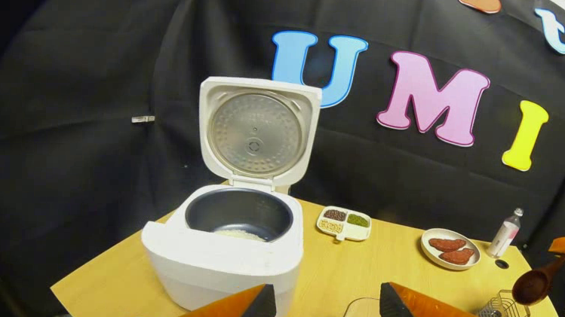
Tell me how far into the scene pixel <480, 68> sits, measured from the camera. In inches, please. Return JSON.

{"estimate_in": 21.7}

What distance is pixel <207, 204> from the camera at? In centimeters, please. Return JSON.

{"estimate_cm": 48.4}

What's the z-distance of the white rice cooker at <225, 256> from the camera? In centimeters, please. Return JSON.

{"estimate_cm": 27.3}

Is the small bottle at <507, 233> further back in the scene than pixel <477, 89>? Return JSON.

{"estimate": false}

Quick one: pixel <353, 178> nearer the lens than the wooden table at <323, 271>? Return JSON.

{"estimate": false}

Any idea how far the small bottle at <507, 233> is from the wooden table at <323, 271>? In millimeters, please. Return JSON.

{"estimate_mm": 585}

